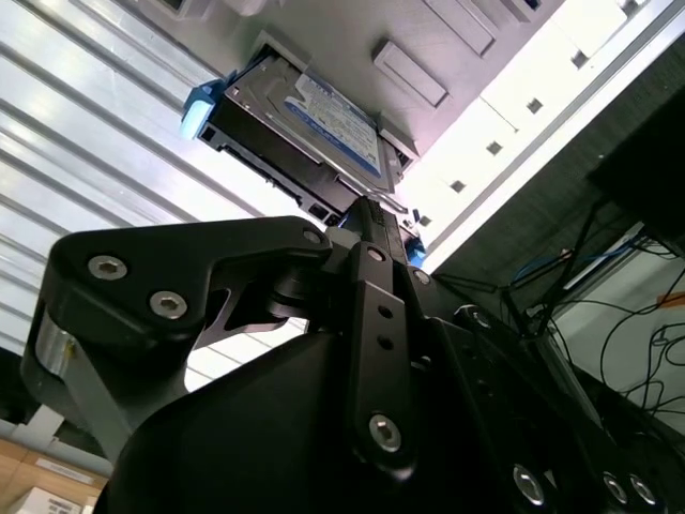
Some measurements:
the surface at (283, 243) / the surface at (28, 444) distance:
893 millimeters
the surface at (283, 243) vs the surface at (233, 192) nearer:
the surface at (283, 243)
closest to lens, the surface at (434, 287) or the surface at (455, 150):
the surface at (434, 287)
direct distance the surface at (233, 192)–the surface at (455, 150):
180 millimeters
